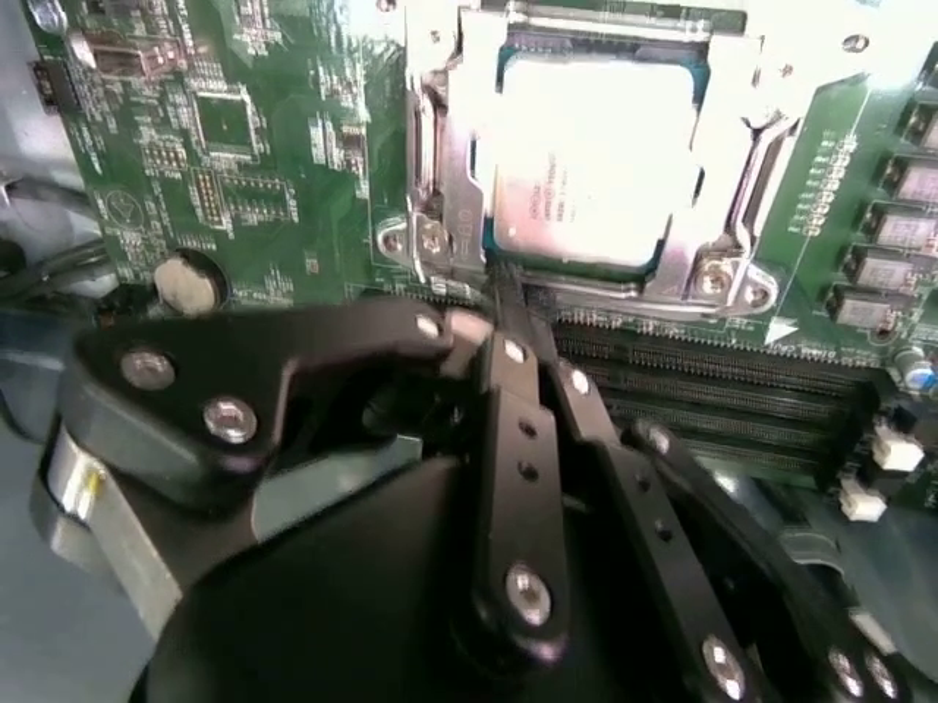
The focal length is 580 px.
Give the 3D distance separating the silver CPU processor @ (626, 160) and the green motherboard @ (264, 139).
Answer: ~0.091 m
